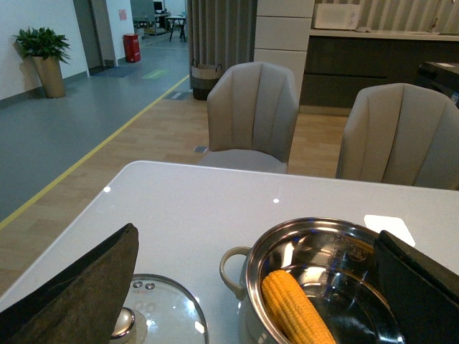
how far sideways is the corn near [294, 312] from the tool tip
Maybe 70 mm right.
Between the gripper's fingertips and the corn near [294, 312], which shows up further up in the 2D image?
The gripper's fingertips are further up in the 2D image.
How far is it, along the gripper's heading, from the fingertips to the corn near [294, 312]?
The corn near [294, 312]: 139 mm.
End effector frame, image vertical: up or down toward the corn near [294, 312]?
That's a move down.
